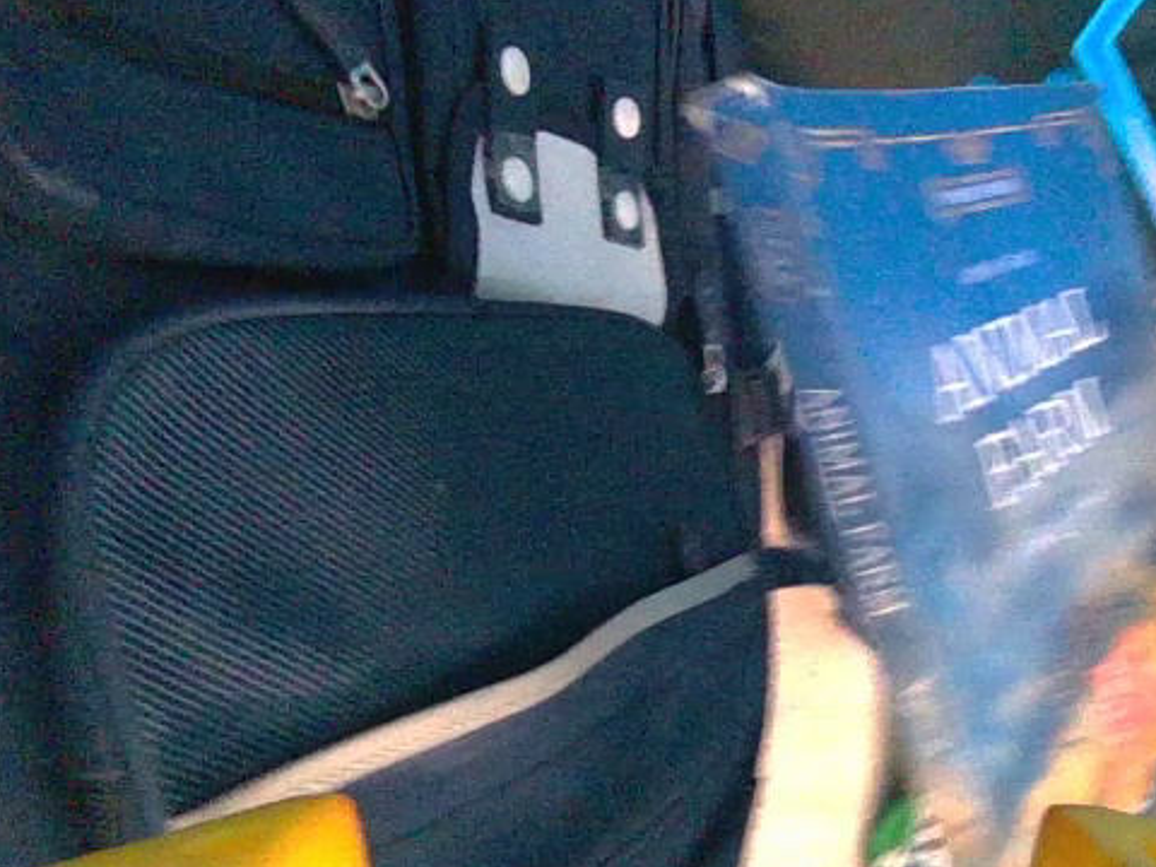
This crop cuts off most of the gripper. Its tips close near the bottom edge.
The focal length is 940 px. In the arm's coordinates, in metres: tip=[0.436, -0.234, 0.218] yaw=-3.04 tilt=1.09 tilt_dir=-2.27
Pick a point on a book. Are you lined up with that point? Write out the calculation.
Book: at (1029, 533)
Where the gripper would land if it went straight down: (134, 777)
Error right in the picture ≈ 0.099 m
Error up in the picture ≈ 0.045 m
Picture right, in the arm's axes = (cos(yaw), sin(yaw)) = (cos(-3.04), sin(-3.04)) = (-0.995, -0.101)
Picture up, in the arm's axes = (-sin(yaw), cos(yaw)) = (0.101, -0.995)
Move = error right × picture right + error up × picture up = 0.099 × (-0.995, -0.101) + 0.045 × (0.101, -0.995) = (-0.094, -0.055) m
Goal = tip + move = (0.436, -0.234) + (-0.094, -0.055) = (0.342, -0.289) m
Length of the move = √((-0.094)² + (-0.055)²) = 0.109 m
Lined up (within 0.02 m)? 0.109 ≥ 0.02, so no
